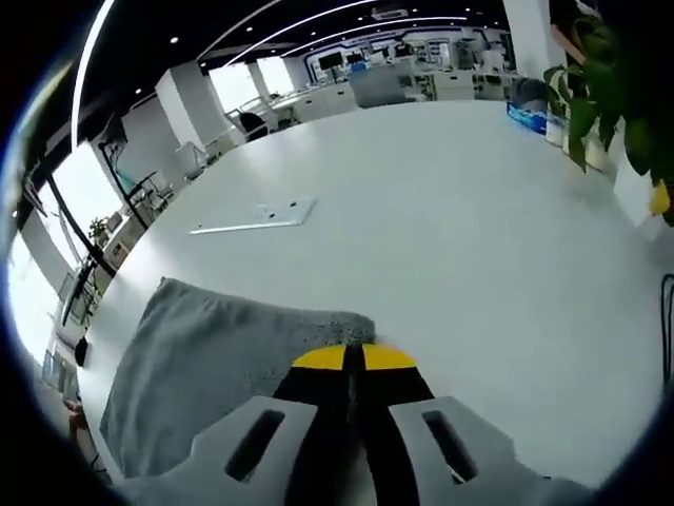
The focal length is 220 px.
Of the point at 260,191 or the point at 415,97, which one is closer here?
the point at 260,191

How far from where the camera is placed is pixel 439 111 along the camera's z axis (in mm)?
484

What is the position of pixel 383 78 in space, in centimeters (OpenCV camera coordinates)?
(32.1, -156.9, 163.9)

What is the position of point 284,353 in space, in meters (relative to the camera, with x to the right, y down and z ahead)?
(-0.047, 0.077, 0.144)

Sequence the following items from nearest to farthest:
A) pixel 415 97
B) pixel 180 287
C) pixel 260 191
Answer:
pixel 180 287, pixel 260 191, pixel 415 97

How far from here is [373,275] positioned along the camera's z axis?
186 millimetres

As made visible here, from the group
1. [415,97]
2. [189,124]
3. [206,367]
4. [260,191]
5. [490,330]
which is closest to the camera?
[490,330]

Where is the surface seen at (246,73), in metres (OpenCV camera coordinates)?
(-2.711, -4.585, 4.112)

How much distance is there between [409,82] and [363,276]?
7.322ft

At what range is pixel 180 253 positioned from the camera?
0.32 metres

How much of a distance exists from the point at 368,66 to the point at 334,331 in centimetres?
314.5

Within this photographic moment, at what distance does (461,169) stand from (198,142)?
14.619ft

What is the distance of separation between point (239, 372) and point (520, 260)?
249 mm

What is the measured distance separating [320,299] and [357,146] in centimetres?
33.2

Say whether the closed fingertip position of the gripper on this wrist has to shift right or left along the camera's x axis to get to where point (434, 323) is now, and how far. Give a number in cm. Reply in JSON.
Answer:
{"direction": "right", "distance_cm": 4.8}

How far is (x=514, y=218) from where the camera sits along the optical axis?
18.1cm

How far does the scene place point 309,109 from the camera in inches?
87.02

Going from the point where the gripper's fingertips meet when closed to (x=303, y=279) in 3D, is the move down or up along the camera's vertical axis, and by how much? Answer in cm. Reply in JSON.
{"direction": "up", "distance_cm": 2.4}

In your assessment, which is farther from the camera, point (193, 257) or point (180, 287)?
point (193, 257)

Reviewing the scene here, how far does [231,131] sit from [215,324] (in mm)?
3684

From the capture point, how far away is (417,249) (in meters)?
0.19

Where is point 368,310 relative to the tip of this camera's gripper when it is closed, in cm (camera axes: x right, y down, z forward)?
(0.3, -0.7, 3.6)

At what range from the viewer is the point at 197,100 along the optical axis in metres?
2.79

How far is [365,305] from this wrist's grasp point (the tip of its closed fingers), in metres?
0.04

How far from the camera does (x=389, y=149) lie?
358mm

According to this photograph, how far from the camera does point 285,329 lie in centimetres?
15.9

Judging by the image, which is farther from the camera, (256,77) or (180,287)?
(256,77)
